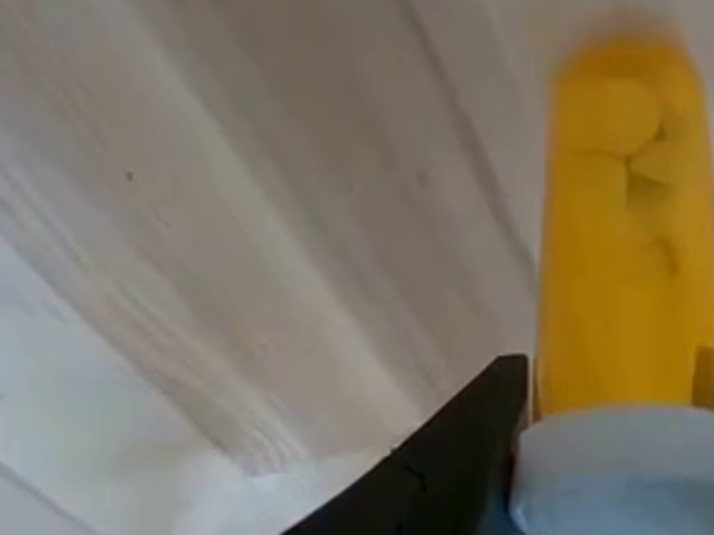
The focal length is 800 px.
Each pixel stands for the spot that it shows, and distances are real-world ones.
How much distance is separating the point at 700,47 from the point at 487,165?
3.6 cm

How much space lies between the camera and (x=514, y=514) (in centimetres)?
7.7

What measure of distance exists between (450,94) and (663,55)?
3.1 centimetres

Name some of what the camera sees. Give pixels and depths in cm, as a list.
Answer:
- desk [109,99]: 12.0 cm
- slim orange medicine bottle [636,261]: 8.4 cm

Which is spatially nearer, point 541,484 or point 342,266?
point 541,484

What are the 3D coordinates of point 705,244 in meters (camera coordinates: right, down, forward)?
(0.040, -0.003, 0.087)

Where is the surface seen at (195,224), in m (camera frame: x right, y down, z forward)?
(-0.025, -0.007, 0.134)

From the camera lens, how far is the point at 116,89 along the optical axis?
0.389 ft

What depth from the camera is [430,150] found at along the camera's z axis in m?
0.121

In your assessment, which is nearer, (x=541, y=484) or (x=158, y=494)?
(x=541, y=484)

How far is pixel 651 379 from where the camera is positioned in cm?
7.6

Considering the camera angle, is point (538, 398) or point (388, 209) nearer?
point (538, 398)

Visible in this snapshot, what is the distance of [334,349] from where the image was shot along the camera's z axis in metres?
0.154

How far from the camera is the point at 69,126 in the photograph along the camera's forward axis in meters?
0.124

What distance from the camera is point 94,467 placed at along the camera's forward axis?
0.604ft

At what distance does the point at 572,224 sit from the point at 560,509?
1.31 inches

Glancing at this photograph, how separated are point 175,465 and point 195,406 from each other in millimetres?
22

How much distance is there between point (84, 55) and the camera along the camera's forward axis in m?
0.115
